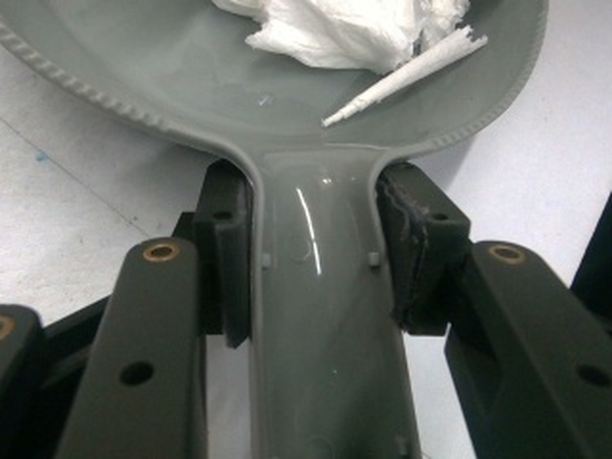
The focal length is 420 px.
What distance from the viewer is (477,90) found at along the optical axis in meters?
0.126

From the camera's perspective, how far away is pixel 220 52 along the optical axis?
12.4 cm

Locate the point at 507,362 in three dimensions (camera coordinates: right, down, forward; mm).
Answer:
(30, 20, 63)

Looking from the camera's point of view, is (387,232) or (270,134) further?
(270,134)

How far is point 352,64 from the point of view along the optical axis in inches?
5.24

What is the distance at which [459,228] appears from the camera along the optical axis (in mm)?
80

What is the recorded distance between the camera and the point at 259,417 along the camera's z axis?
8.1 centimetres

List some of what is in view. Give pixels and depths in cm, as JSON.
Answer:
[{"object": "paper", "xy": [356, 29], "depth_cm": 12.6}]

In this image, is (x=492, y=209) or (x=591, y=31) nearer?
(x=492, y=209)

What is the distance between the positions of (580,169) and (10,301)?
198mm

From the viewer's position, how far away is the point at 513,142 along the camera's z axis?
16.0 centimetres

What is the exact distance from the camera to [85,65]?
0.099 metres

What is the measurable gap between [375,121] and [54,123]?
9.2cm

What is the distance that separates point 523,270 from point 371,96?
7.3cm

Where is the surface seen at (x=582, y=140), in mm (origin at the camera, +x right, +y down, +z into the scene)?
(111, -36, 172)

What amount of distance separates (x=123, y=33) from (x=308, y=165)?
0.215 ft

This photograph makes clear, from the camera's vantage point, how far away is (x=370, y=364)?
0.085 metres

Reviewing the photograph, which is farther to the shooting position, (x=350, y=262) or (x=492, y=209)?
(x=492, y=209)
